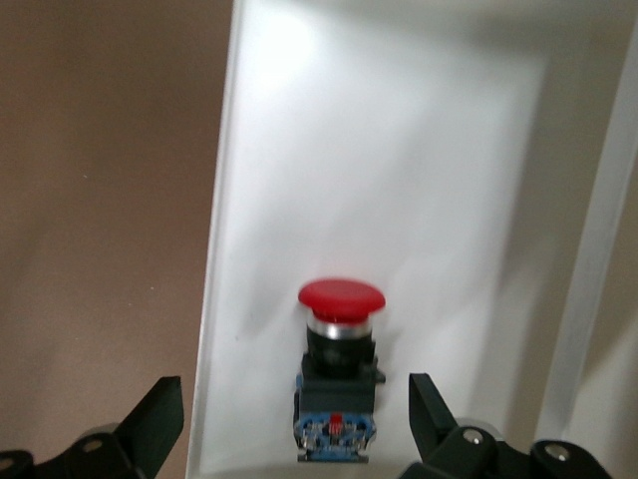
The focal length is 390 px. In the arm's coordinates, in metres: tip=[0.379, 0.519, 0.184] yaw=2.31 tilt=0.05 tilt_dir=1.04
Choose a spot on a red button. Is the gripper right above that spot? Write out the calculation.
Red button: at (337, 299)
Going straight down, the gripper lands at: (299, 334)
Offset right in the image ≈ 0.020 m
Offset up in the image ≈ 0.029 m
Image right, in the arm's axes = (cos(yaw), sin(yaw)) = (cos(2.31), sin(2.31)) = (-0.674, 0.739)
Image up, in the arm's axes = (-sin(yaw), cos(yaw)) = (-0.739, -0.674)
Move = offset right × image right + offset up × image up = 0.020 × (-0.674, 0.739) + 0.029 × (-0.739, -0.674) = (-0.035, -0.005) m
Target = tip + move = (0.379, 0.519) + (-0.035, -0.005) = (0.344, 0.514) m
Distance to move = √((-0.035)² + (-0.005)²) = 0.035 m
Lined up (within 0.02 m)? 0.035 ≥ 0.02, so no
